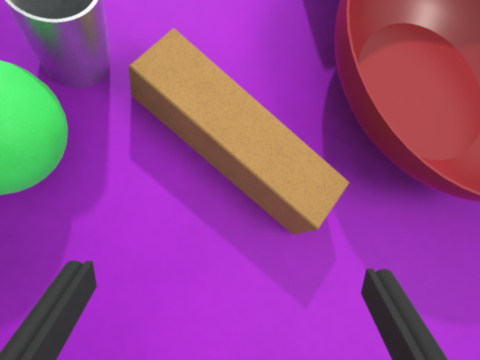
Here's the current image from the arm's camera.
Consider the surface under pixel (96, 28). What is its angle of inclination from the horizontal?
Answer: about 89 degrees
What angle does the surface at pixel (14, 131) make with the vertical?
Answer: about 53 degrees
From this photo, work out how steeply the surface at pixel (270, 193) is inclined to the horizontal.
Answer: about 89 degrees
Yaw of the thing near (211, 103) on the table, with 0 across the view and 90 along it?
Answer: about 38 degrees
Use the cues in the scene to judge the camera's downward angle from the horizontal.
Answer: about 70 degrees
